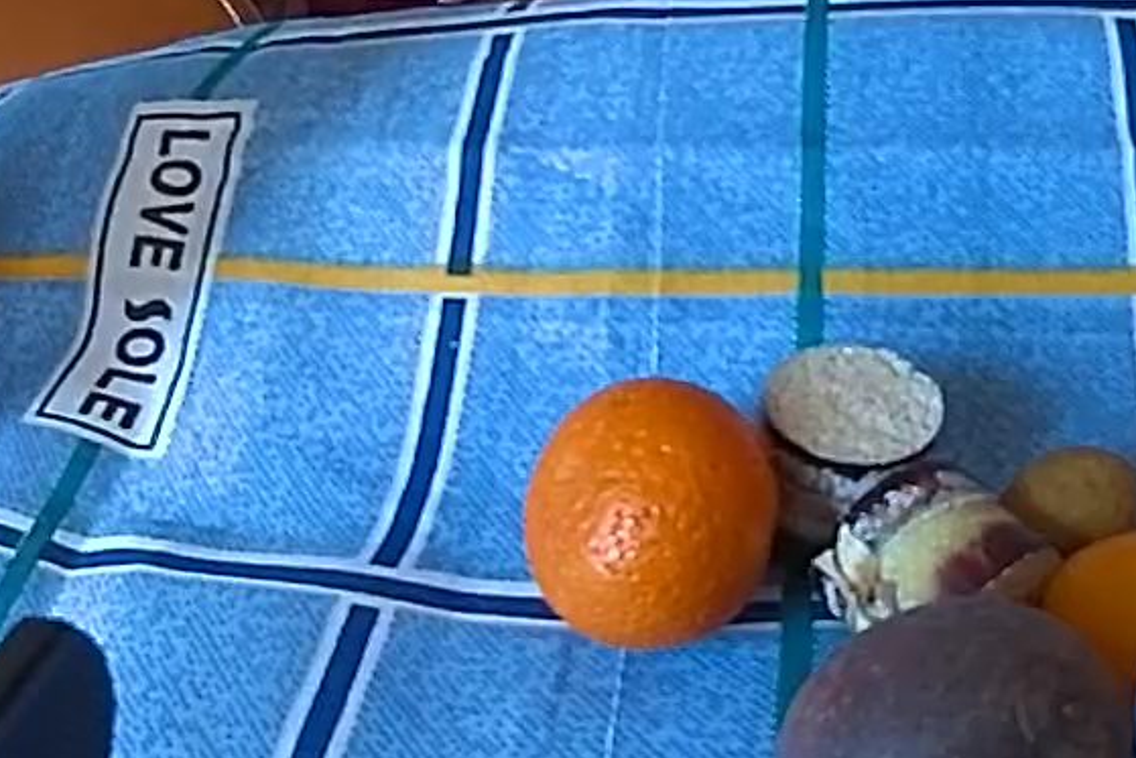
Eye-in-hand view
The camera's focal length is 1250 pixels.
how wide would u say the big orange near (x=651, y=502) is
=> 4.2 centimeters
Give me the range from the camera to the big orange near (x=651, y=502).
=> 19.4 centimeters
